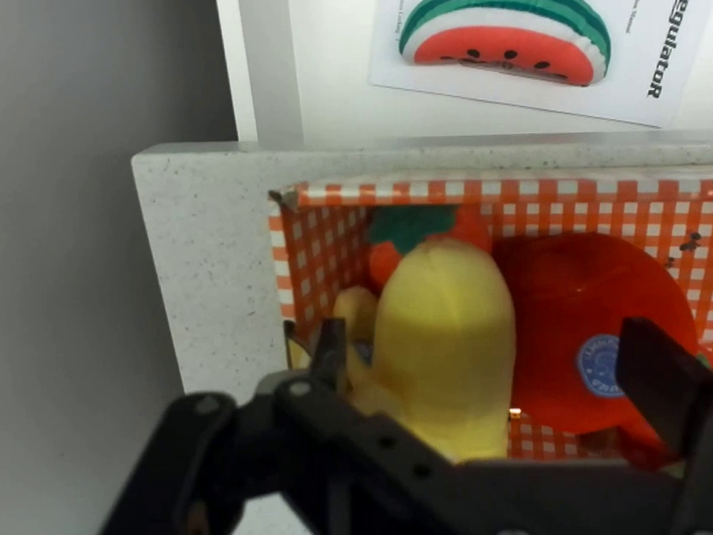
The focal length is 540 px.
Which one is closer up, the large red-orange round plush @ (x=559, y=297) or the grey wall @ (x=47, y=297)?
the large red-orange round plush
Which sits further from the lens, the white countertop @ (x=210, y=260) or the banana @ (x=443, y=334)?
the white countertop
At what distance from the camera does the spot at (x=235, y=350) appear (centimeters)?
32.7 centimeters
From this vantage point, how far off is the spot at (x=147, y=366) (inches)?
17.0 inches
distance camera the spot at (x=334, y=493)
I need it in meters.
0.099 meters
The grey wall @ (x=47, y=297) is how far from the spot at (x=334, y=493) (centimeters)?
29.7 centimeters
